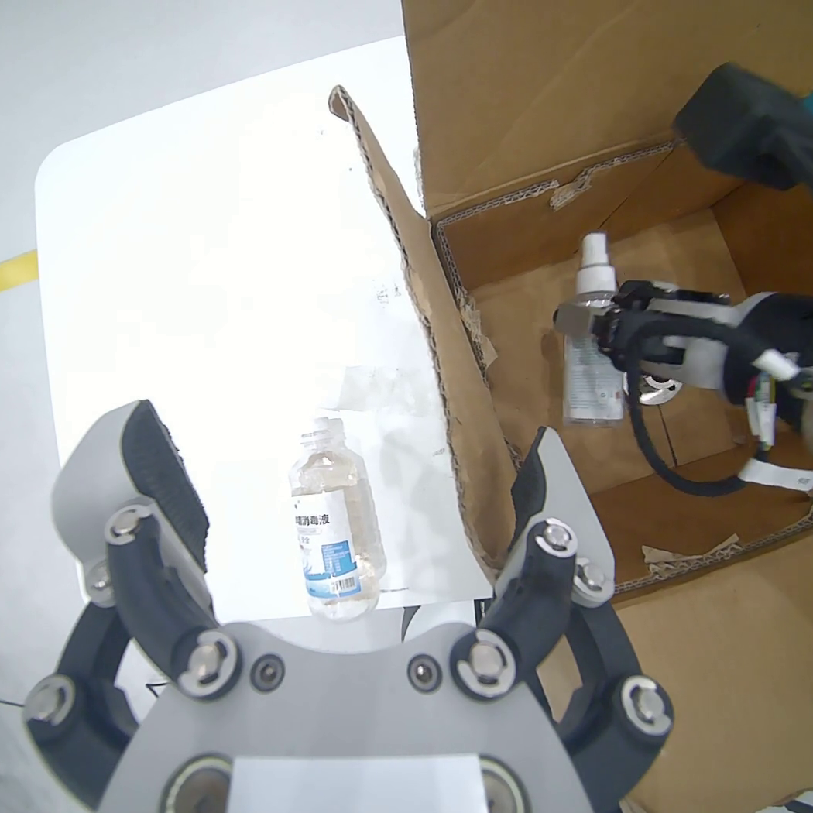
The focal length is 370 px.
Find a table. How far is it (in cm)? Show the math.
Position in the image: (180, 233)
Opposite edges: (206, 93), (291, 616)
Size in the image = sqrt((291 - 206)^2 + (616 - 93)^2) = 530 px
Actual size: about 58.8 cm
Distance = focal length * actual size / size in the image = 370 * 58.8 / 530 = 41.0 cm
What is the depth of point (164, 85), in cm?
106.9
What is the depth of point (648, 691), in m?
0.06
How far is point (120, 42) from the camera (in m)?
1.09
